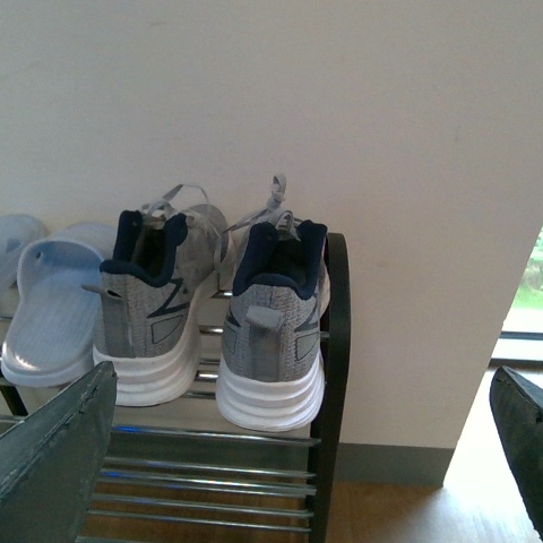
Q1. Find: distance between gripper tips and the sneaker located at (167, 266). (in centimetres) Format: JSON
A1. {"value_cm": 23.8}

